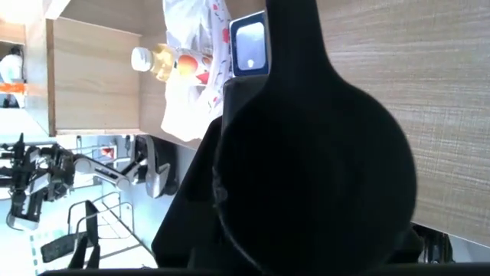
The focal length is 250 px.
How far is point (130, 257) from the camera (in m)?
2.452
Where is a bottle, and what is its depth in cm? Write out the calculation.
Location: (169, 61)
Edge pixels: (167, 80), (174, 47)
Size in the image = √((174 - 167)² + (80 - 47)²) = 34 px
Real size ≈ 5.9 cm
Distance = focal length × real size / size in the image = 250 × 5.9 / 34 = 43.4 cm
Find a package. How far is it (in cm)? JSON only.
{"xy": [196, 18], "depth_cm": 50.1}
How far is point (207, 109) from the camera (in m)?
0.499
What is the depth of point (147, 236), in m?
2.525
